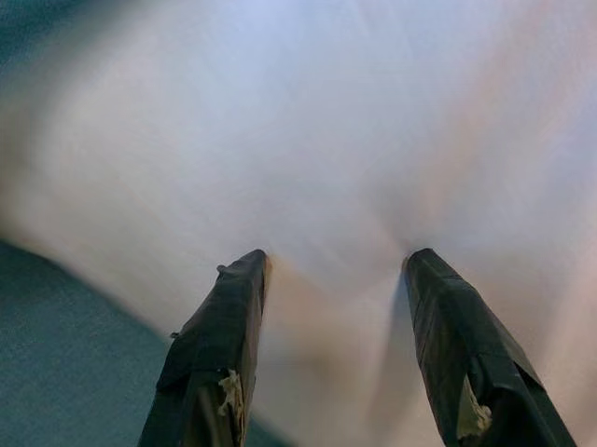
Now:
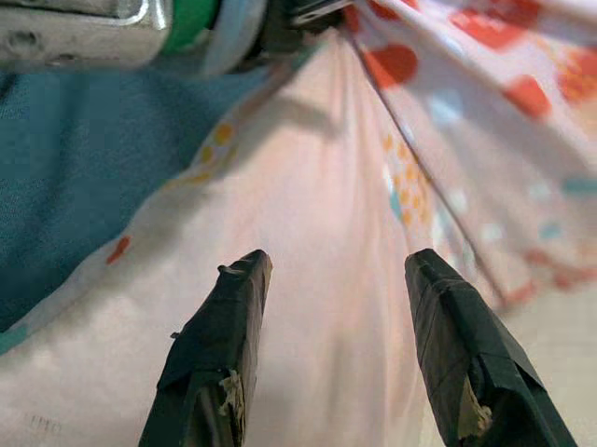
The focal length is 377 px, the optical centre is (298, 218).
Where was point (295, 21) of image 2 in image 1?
moved
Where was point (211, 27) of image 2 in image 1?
moved
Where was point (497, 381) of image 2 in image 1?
on the gripper
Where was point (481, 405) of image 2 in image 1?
on the gripper
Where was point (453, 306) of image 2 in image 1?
on the gripper
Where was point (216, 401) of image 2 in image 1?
on the gripper
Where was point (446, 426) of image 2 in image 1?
on the gripper
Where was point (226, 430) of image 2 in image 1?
on the gripper
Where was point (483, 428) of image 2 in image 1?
on the gripper
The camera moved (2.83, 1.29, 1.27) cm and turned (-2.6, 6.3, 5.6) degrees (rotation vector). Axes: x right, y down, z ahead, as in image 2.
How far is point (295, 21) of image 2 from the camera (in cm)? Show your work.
In image 1: it moved, so can't triangulate
Estimated depth ≈ 15.8 cm
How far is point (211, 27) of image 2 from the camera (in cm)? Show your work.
In image 1: it moved, so can't triangulate
Estimated depth ≈ 13.8 cm
